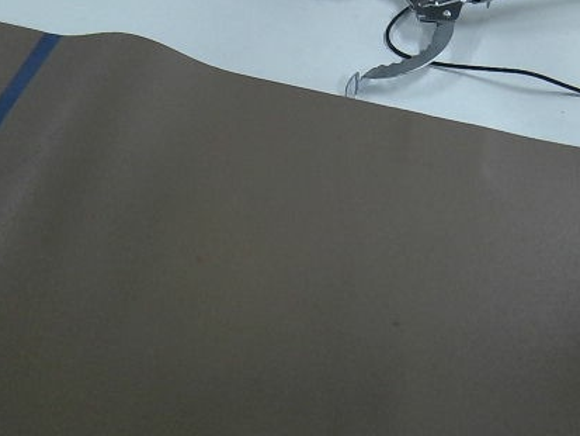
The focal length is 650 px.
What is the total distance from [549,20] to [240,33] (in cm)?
26.6

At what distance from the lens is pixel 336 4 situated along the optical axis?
0.548 metres

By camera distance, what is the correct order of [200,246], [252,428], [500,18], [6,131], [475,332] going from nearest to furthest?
[252,428]
[475,332]
[200,246]
[6,131]
[500,18]

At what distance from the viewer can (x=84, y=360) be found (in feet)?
0.862

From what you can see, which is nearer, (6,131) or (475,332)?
(475,332)

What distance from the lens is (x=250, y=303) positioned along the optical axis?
0.915 ft

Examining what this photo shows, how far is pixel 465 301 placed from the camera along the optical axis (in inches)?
11.11

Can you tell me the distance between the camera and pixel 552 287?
0.942 ft

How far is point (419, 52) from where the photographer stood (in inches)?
20.55

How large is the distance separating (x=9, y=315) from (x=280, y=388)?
0.375ft

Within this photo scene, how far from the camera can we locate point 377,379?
0.262m

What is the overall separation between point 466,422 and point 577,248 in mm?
105

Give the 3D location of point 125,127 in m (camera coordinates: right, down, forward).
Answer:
(-0.081, -0.045, 0.331)

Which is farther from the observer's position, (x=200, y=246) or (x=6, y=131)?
(x=6, y=131)

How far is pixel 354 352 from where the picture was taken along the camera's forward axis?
0.878ft

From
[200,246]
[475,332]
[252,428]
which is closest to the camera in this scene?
[252,428]

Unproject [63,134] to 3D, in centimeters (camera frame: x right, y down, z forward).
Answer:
(-11.0, -4.1, 32.7)

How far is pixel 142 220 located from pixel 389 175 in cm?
11.9

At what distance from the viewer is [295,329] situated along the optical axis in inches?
10.73

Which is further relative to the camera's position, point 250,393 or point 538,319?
point 538,319

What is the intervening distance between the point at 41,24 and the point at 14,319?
313 mm

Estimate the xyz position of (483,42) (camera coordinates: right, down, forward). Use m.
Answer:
(0.160, -0.144, 0.532)

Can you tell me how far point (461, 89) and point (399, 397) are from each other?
30.9 centimetres
